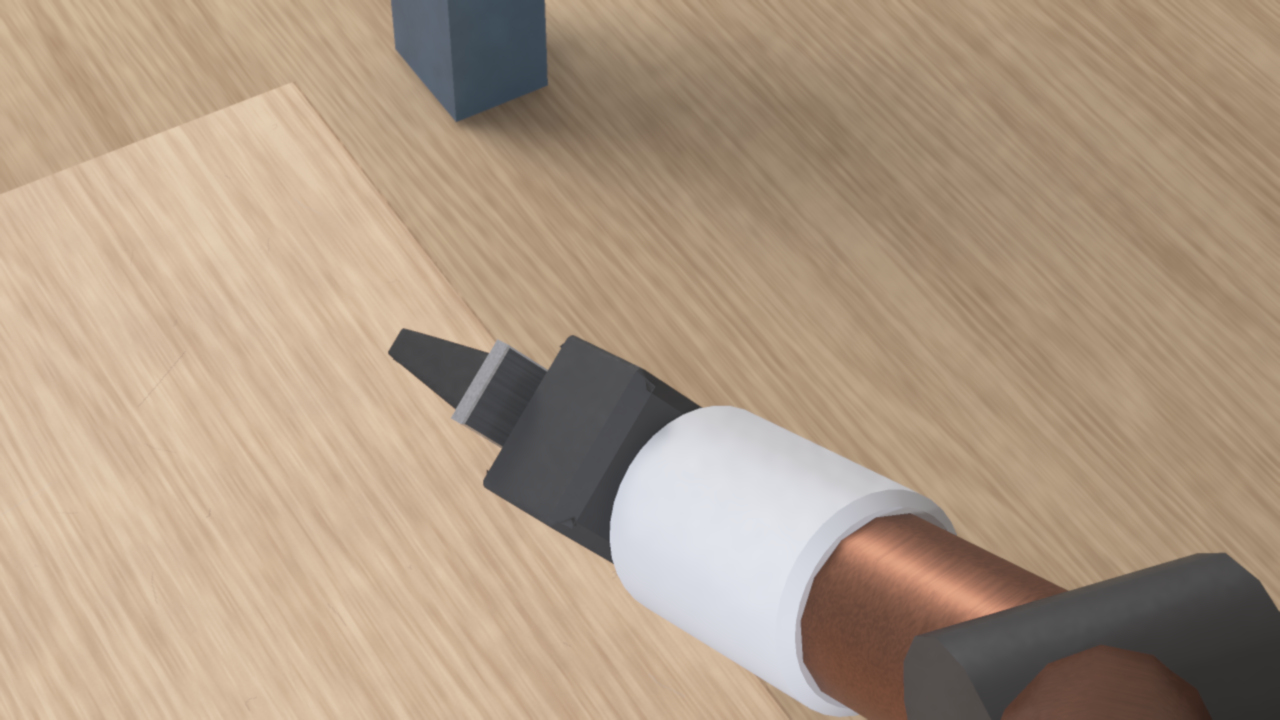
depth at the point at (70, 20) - 2.3 metres
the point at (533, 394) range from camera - 0.6 metres
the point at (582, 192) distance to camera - 2.1 metres
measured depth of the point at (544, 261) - 2.1 metres
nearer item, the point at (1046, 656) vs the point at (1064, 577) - the point at (1046, 656)
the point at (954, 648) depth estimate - 0.5 metres
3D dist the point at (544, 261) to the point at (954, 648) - 1.6 metres
